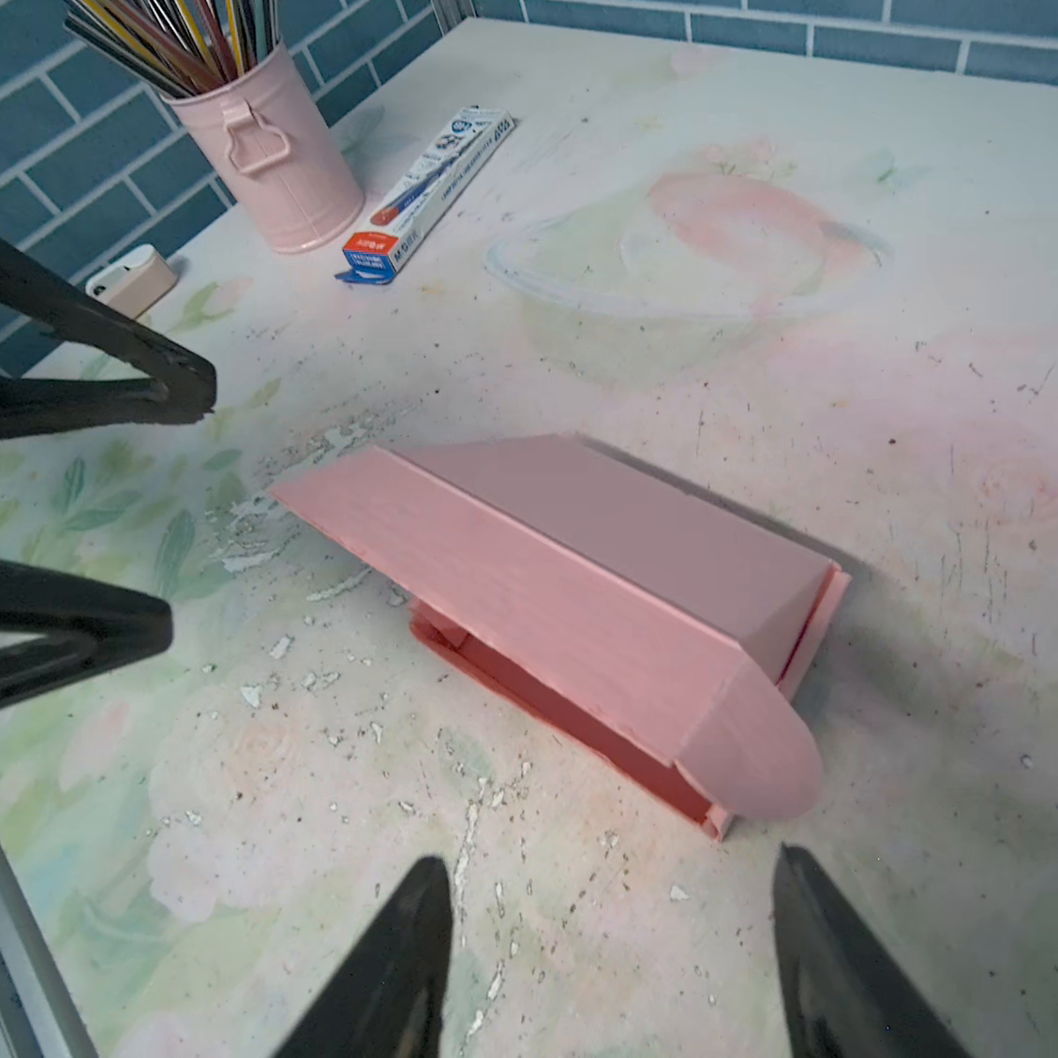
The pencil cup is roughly 86 mm across.
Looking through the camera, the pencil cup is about 455 mm away.
